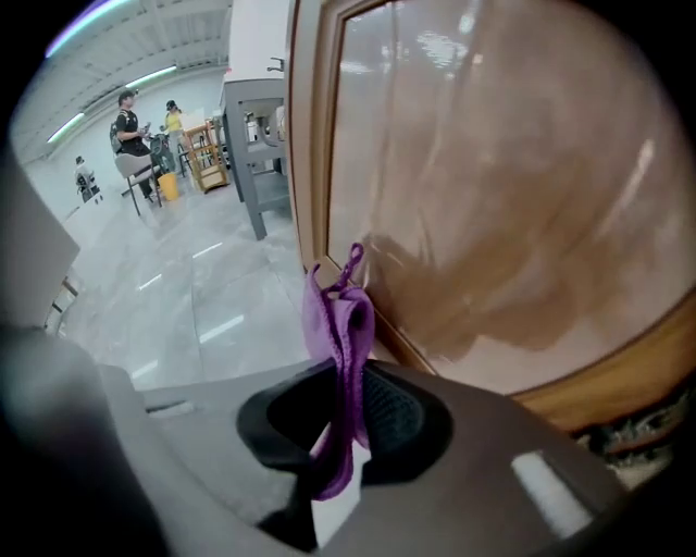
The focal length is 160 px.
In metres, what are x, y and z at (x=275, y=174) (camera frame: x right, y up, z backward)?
(-0.562, 0.802, -1.102)

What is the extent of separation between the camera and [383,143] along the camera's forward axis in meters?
0.07

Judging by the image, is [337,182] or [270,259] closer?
[337,182]

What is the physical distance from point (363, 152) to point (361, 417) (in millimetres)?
167

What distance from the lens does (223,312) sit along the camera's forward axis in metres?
0.58

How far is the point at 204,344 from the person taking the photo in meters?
0.49

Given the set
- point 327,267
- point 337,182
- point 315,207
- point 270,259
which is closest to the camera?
point 337,182

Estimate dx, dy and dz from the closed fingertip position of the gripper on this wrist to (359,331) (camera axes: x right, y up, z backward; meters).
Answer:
(0.015, 0.017, -0.002)

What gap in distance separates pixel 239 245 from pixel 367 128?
1002mm

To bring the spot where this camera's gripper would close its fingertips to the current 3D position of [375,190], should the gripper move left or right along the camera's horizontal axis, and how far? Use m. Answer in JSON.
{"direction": "right", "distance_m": 0.023}

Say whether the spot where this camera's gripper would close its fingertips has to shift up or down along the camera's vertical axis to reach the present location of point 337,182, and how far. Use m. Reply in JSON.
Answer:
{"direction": "up", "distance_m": 0.122}

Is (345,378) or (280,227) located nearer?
(345,378)

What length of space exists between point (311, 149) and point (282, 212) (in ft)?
3.71

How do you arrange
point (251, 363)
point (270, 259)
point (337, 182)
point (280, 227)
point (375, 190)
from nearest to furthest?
point (375, 190) < point (337, 182) < point (251, 363) < point (270, 259) < point (280, 227)

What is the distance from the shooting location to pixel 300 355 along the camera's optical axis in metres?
0.51

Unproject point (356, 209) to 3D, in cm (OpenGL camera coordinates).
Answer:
(0.6, 4.7, -10.8)

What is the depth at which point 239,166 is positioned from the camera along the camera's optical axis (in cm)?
57.3

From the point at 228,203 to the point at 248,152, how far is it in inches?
33.92

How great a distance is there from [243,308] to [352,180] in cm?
69.0

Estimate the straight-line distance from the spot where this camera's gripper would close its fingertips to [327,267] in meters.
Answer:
0.09

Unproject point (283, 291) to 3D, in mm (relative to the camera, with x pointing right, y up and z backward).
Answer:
(-273, -57, -670)

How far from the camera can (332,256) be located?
6.40 inches

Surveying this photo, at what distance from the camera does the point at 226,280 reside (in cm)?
68.3

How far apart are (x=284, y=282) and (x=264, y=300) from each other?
4.61 inches

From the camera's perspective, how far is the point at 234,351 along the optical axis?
0.49 m

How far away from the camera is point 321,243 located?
16.0 cm

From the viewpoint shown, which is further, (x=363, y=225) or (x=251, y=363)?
(x=251, y=363)
